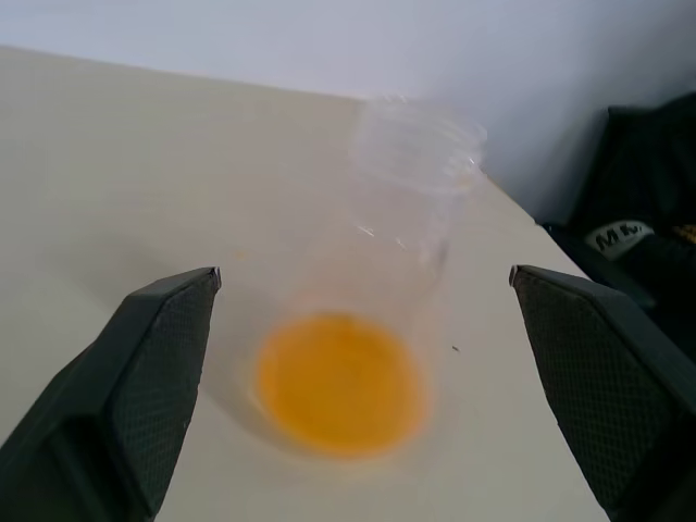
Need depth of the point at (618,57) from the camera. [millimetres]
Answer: 814 mm.
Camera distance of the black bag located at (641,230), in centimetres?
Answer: 85.8 cm.
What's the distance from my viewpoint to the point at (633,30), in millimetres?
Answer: 795 mm.
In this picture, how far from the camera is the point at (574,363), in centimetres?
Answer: 7.5 cm.
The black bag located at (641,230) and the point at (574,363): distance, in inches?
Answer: 38.1 in.
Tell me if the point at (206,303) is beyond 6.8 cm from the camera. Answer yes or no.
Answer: Yes.
